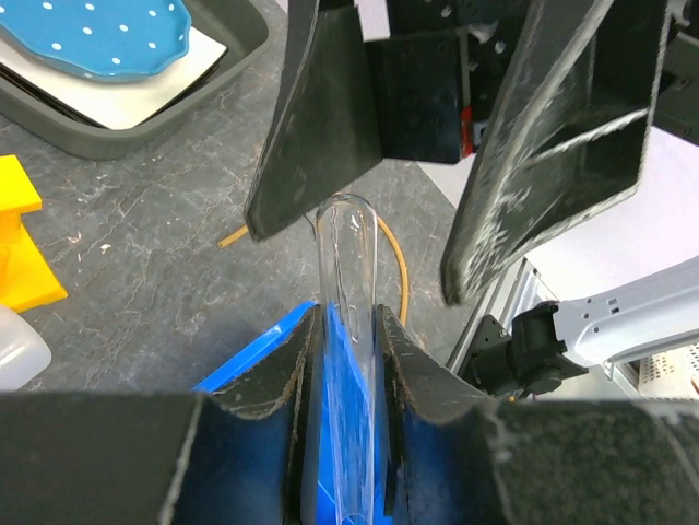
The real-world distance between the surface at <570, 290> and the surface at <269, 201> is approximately 80.3 cm.
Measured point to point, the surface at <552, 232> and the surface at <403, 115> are 8.3 cm apart.
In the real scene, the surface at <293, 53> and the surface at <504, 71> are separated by 7.5 cm, point to point.
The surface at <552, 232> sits 11.8 cm from the camera.
